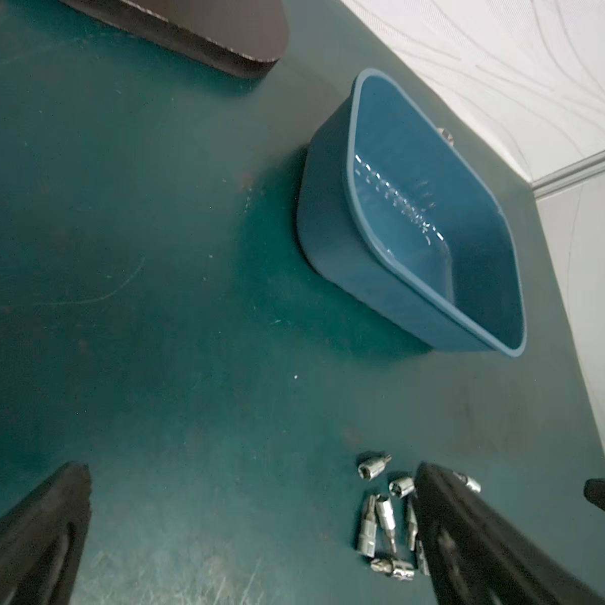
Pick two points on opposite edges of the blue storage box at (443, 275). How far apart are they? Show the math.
Physical size ≈ 22.7 cm
Opposite edges: (317, 131), (514, 356)
Size in the image = √((514 - 317)² + (356 - 131)²) = 299 px
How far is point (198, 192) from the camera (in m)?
0.211
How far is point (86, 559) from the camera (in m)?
0.135
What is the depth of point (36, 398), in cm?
13.9
